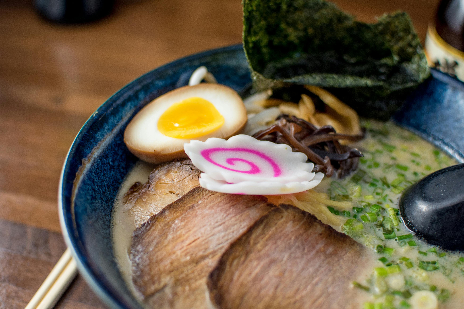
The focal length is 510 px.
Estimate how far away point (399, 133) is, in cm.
27.4
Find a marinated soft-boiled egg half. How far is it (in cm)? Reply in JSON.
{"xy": [184, 121], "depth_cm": 22.7}
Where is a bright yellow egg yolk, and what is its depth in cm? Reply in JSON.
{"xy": [190, 119], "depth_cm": 22.8}
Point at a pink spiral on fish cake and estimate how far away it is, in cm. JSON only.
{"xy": [233, 160], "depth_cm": 20.7}
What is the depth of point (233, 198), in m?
0.20
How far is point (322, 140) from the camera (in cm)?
24.0
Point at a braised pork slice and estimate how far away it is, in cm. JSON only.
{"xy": [161, 189], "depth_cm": 21.4}
